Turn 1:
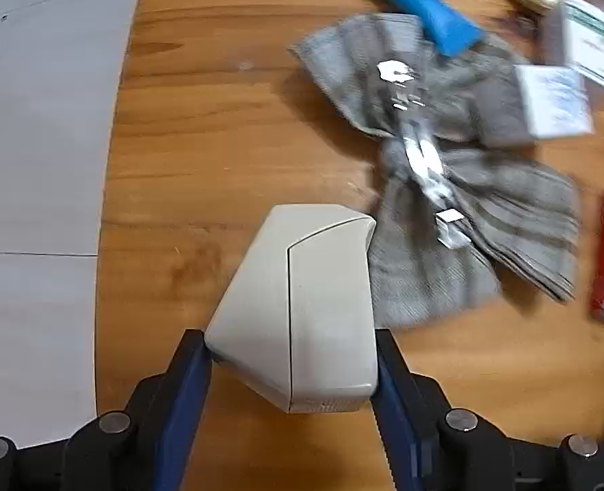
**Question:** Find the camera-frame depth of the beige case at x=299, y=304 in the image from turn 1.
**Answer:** 3.8 in or so.

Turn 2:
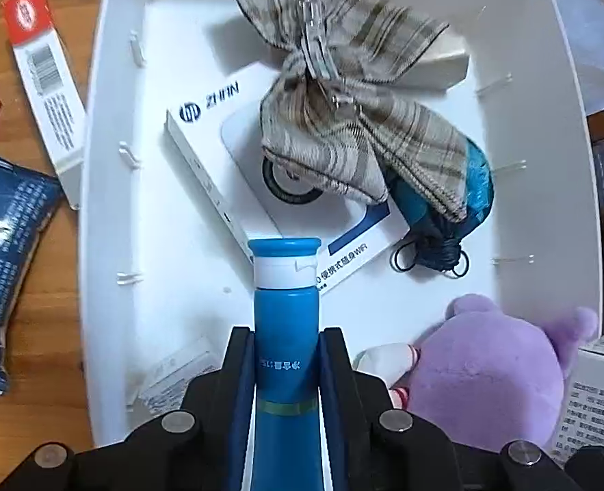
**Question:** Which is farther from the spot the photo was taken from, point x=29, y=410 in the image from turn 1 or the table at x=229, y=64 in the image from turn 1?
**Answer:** The more distant is point x=29, y=410 in the image from turn 1.

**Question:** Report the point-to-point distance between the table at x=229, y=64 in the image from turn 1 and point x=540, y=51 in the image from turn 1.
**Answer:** Best guess: 6.6 in.

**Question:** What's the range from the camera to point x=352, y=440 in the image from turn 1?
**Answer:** It's 6.3 in away.

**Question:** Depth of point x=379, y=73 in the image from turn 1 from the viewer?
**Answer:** Maybe 6.2 in.

